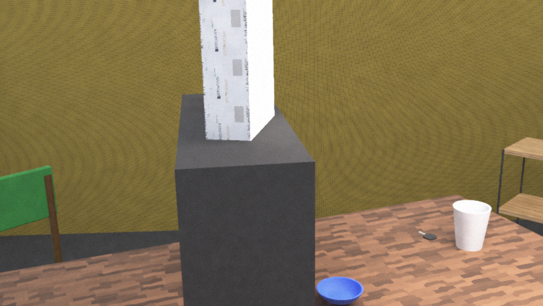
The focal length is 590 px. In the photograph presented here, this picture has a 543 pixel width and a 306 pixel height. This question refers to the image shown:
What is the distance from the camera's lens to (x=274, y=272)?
0.759 meters

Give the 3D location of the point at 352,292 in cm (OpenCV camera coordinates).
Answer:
(14.3, 24.8, 104.0)

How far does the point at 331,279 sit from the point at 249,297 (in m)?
0.327

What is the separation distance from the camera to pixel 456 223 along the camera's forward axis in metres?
1.206

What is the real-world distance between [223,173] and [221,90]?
0.491ft

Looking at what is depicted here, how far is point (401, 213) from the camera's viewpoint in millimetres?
1404

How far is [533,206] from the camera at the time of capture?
8.233 ft

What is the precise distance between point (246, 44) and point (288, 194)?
0.212 metres

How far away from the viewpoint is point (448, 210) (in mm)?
1417

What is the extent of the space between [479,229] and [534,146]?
4.778 feet

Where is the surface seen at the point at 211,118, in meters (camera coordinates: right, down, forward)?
(-0.085, -0.048, 0.827)

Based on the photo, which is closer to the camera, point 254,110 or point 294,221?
point 294,221

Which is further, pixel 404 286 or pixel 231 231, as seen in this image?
pixel 404 286

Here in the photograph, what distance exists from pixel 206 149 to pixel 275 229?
144mm

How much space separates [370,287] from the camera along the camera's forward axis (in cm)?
106.9

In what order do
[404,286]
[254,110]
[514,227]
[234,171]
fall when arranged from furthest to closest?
[514,227] > [404,286] > [254,110] > [234,171]

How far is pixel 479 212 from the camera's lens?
1.227 m

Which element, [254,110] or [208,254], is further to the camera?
[254,110]

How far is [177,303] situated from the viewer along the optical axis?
102.9cm

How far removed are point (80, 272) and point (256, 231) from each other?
555 millimetres

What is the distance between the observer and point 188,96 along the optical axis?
116.5cm

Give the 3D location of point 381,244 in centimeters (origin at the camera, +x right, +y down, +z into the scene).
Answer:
(23.2, 19.4, 123.9)

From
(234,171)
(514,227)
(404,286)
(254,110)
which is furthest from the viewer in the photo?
(514,227)
